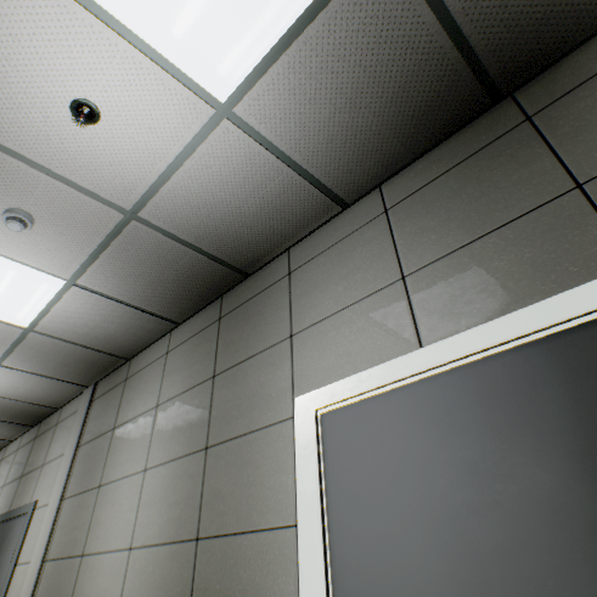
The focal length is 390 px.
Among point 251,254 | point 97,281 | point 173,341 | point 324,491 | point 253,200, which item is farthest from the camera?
point 173,341

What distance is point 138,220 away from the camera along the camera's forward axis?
253 cm

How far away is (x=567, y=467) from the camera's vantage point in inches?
49.0

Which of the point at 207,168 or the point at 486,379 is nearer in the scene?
the point at 486,379

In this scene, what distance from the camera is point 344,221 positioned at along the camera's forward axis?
8.15 feet

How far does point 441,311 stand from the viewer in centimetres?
175

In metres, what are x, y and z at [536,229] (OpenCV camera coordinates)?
(0.97, -0.29, 1.57)

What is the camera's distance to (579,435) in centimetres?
125

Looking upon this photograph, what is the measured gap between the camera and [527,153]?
1720mm

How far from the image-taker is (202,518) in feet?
7.92

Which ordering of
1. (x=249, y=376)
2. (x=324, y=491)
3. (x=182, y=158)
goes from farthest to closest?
(x=249, y=376)
(x=182, y=158)
(x=324, y=491)

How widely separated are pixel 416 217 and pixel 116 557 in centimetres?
310

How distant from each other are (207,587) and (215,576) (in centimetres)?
8

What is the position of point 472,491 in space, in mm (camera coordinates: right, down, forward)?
(595, 652, 1411)

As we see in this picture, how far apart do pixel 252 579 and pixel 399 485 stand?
94cm

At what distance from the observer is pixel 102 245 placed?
2.72m

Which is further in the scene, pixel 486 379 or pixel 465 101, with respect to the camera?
pixel 465 101

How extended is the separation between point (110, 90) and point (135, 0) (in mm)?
447

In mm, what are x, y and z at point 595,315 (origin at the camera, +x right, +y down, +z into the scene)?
(995, 49, 1329)

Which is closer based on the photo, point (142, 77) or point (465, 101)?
point (142, 77)

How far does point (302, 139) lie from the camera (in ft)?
6.72

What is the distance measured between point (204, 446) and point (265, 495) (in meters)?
0.71

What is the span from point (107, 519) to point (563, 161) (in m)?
3.86
